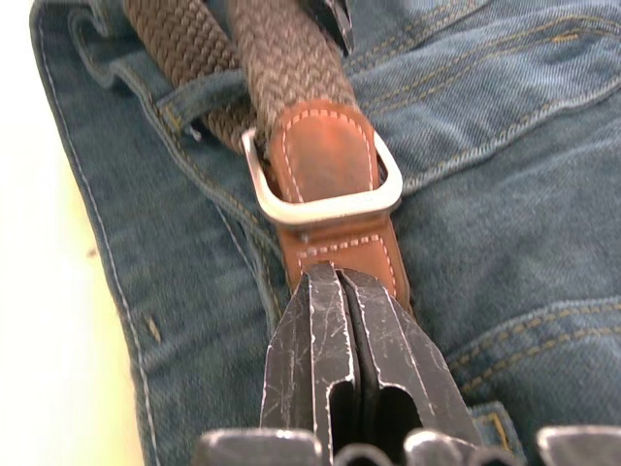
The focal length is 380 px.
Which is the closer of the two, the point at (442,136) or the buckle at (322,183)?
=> buckle at (322,183)
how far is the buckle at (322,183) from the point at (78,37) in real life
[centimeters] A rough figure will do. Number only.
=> 12
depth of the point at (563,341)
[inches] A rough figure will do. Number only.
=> 3
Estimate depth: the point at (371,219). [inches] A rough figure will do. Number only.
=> 4
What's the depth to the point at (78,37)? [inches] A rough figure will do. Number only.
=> 6
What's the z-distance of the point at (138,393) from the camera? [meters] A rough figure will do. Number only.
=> 0.10
